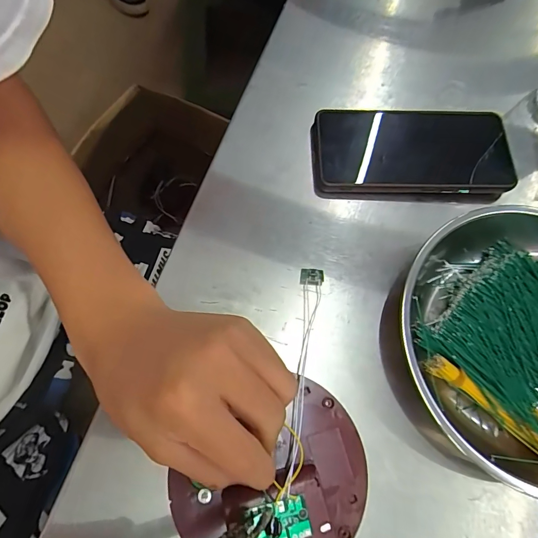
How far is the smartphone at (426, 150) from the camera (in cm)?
32.2
